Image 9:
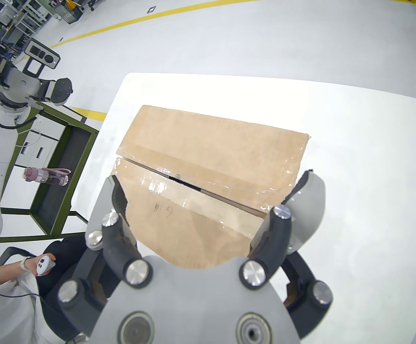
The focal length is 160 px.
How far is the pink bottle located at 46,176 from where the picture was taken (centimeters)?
Around 79.5 centimeters

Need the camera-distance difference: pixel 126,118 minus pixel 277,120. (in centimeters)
Around 19.4 centimeters

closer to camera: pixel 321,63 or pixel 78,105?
Pixel 321,63

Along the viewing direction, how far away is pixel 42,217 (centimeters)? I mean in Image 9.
Around 83.9 centimeters

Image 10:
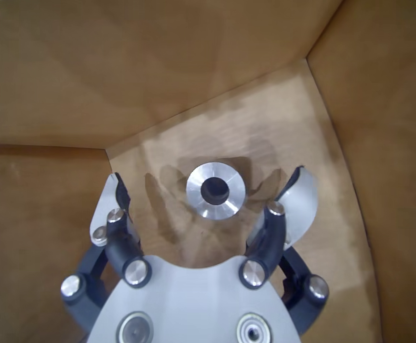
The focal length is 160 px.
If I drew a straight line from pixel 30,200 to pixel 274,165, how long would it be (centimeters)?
Around 18.2 centimeters

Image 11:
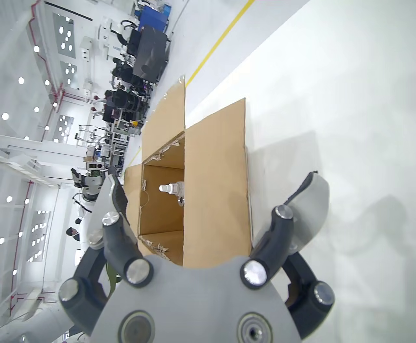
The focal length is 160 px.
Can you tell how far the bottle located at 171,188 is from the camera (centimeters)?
Around 38.2 centimeters

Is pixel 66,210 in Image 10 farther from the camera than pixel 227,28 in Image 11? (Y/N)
N

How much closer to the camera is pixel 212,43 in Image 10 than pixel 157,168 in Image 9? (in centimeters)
20.5 centimeters

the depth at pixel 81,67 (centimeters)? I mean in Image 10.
Around 5.6 centimeters

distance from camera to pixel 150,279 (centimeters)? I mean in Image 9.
Around 5.4 centimeters

